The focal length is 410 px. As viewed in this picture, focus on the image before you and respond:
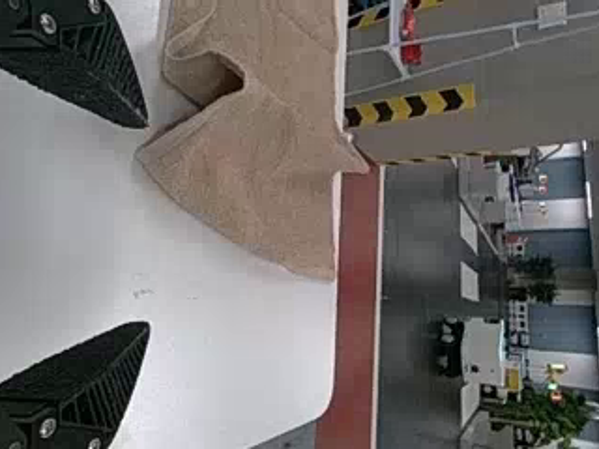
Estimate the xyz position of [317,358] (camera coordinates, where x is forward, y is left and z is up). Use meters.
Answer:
(0.500, -0.022, -0.165)

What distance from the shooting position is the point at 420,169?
4375 millimetres

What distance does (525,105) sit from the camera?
6.781 feet

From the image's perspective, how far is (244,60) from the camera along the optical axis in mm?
401

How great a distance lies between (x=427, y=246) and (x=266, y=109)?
434.7 centimetres

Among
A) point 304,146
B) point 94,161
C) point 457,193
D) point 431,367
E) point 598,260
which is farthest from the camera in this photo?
point 598,260

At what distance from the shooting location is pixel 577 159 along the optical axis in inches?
488.62

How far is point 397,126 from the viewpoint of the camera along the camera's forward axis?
2.399m

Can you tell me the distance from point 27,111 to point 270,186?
9.17 inches

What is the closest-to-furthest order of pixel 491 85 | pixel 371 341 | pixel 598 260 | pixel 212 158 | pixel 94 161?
pixel 94 161, pixel 212 158, pixel 491 85, pixel 371 341, pixel 598 260

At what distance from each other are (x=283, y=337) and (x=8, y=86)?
325 millimetres

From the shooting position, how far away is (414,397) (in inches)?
147.77

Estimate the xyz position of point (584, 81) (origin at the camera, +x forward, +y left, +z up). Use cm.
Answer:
(183.2, -132.0, 66.3)

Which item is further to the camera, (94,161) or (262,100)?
(262,100)

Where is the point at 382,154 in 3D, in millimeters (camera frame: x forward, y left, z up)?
(2832, -584, 491)

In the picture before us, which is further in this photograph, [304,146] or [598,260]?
[598,260]

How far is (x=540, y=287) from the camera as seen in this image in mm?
12678

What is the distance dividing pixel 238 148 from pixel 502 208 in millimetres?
8294

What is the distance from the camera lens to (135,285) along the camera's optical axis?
284mm

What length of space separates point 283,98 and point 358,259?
2.344m

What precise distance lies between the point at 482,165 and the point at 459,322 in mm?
3131

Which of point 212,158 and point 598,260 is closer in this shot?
point 212,158

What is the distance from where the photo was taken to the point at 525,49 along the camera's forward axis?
6.350 feet
